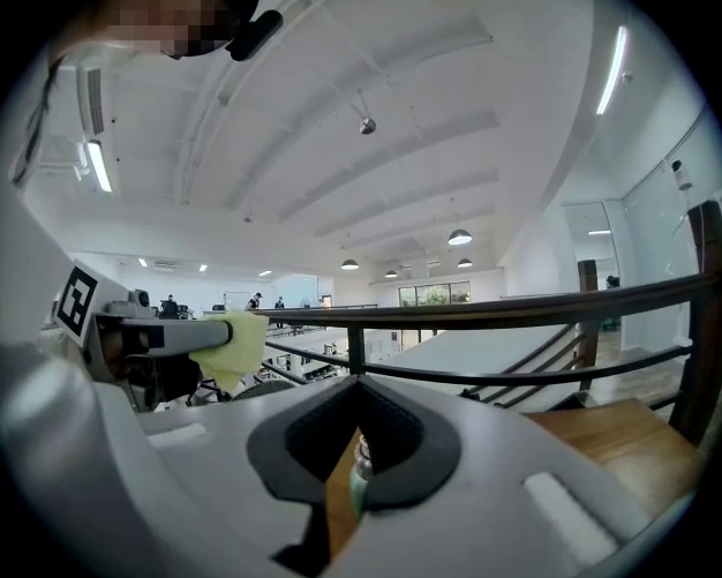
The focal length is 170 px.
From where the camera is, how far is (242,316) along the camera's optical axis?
0.164m

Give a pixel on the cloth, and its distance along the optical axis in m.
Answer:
(233, 346), 0.148 m

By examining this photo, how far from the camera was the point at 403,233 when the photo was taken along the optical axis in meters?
5.123

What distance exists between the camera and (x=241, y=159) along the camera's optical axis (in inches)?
90.44

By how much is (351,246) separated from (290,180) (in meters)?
2.948

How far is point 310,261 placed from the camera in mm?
5597

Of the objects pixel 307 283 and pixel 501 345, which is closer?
pixel 501 345

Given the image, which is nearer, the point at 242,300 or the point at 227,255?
the point at 227,255

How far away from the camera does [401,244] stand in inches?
230.33

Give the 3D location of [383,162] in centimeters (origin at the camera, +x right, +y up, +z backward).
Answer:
(43.0, 237.6, -284.7)

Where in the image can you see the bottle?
(356,471)

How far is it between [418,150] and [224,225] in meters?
4.860

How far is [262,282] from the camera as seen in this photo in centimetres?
577.6

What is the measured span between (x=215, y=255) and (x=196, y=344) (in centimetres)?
543.4

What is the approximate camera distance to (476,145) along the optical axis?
229.3 cm

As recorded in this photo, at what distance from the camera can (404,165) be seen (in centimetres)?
297.1

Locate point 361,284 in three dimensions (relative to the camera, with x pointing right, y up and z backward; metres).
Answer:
(0.020, 0.164, -6.229)

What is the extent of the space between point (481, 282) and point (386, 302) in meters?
3.374

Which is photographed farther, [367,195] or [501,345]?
[367,195]
